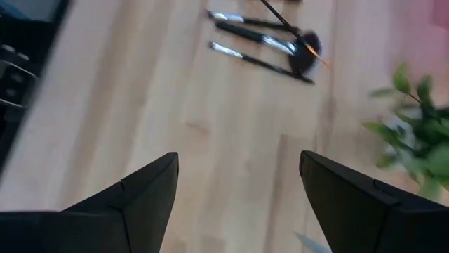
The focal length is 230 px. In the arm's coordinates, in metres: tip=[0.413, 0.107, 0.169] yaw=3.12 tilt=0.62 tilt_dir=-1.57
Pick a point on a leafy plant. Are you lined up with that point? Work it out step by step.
Leafy plant: at (423, 157)
Spot straight below the gripper: (234, 177)
Gap right in the picture: about 0.165 m
Gap up in the picture: about 0.014 m
Picture right, in the arm's axes = (cos(yaw), sin(yaw)) = (cos(3.12), sin(3.12)) = (-1.000, 0.022)
Picture up, in the arm's axes = (-sin(yaw), cos(yaw)) = (-0.022, -1.000)
Move = gap right * picture right + gap up * picture up = 0.165 * (-1.000, 0.022) + 0.014 * (-0.022, -1.000) = (-0.165, -0.010) m
Goal = tip + move = (0.413, 0.107) + (-0.165, -0.010) = (0.248, 0.097) m
Distance to move = sqrt((-0.165)^2 + (-0.010)^2) = 0.165 m
Lined up (within 0.02 m)? 0.165 >= 0.02, so no
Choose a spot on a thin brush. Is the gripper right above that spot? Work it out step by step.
Thin brush: at (281, 18)
Spot straight below the gripper: (234, 177)
Gap right in the picture: about 0.069 m
Gap up in the picture: about 0.218 m
Picture right, in the arm's axes = (cos(yaw), sin(yaw)) = (cos(3.12), sin(3.12)) = (-1.000, 0.022)
Picture up, in the arm's axes = (-sin(yaw), cos(yaw)) = (-0.022, -1.000)
Move = gap right * picture right + gap up * picture up = 0.069 * (-1.000, 0.022) + 0.218 * (-0.022, -1.000) = (-0.074, -0.216) m
Goal = tip + move = (0.413, 0.107) + (-0.074, -0.216) = (0.339, -0.109) m
Distance to move = sqrt((-0.074)^2 + (-0.216)^2) = 0.228 m
Lined up (within 0.02 m)? 0.228 >= 0.02, so no
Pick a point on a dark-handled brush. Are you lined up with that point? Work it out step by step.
Dark-handled brush: at (214, 46)
Spot straight below the gripper: (234, 177)
Gap right in the picture: about -0.026 m
Gap up in the picture: about 0.174 m
Picture right, in the arm's axes = (cos(yaw), sin(yaw)) = (cos(3.12), sin(3.12)) = (-1.000, 0.022)
Picture up, in the arm's axes = (-sin(yaw), cos(yaw)) = (-0.022, -1.000)
Move = gap right * picture right + gap up * picture up = -0.026 * (-1.000, 0.022) + 0.174 * (-0.022, -1.000) = (0.022, -0.175) m
Goal = tip + move = (0.413, 0.107) + (0.022, -0.175) = (0.435, -0.068) m
Distance to move = sqrt(0.022^2 + (-0.175)^2) = 0.176 m
Lined up (within 0.02 m)? 0.176 >= 0.02, so no
